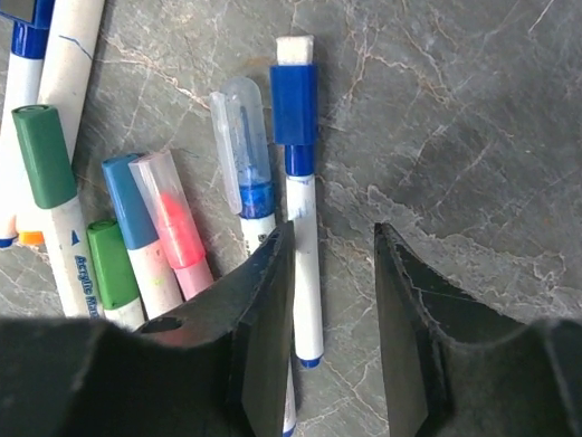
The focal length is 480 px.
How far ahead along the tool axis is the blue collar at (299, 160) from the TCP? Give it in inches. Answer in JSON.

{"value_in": 0.6}

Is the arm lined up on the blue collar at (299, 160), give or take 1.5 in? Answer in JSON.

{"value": true}

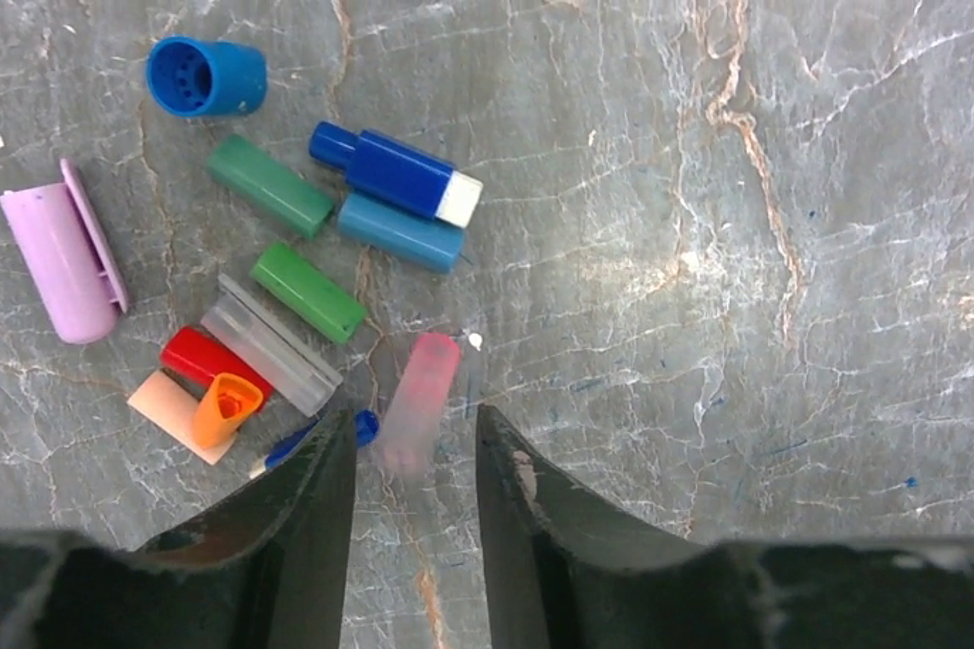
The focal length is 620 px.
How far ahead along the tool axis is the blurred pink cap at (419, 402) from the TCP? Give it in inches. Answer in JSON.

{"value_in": 0.7}

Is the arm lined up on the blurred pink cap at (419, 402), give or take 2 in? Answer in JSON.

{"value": true}

